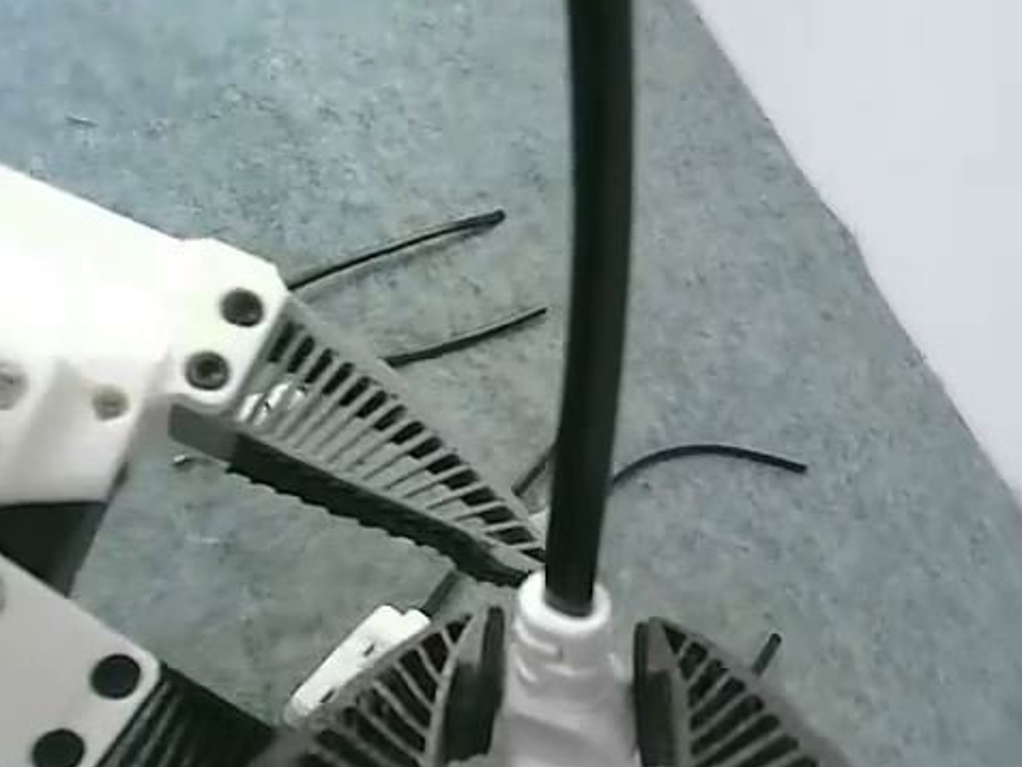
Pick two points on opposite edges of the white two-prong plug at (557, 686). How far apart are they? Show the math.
Real size ≈ 1.6 cm
Edge pixels: (505, 678), (630, 697)
Size in pixels = √((630 - 505)² + (697 - 678)²) = 126 px
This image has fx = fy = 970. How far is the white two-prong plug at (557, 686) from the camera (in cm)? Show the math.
Distance = focal length × real size / size in pixels = 970 × 1.6 / 126 = 12.3 cm
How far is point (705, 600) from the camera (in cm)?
42.4
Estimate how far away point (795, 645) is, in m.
0.432
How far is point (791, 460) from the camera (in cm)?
48.5
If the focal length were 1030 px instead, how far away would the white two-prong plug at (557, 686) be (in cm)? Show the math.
Distance = focal length × real size / size in pixels = 1030 × 1.6 / 126 = 13.1 cm
